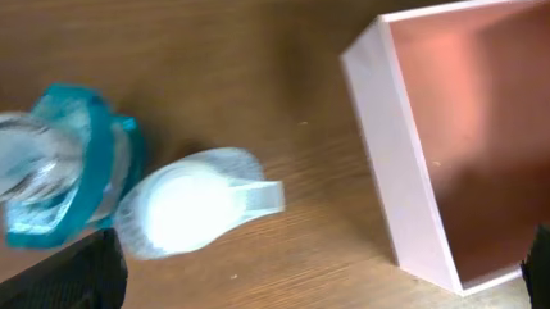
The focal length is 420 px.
Seen from the wrist camera, the white round-topped bottle located at [194, 207] is offset from the fingertips by 2 inches to the left.
With respect to the fingers, the small teal bottle located at [48, 172] is located on the left.
Moving straight along its axis, the tool tip reaches the level of the small teal bottle located at [48, 172] after 2 inches.
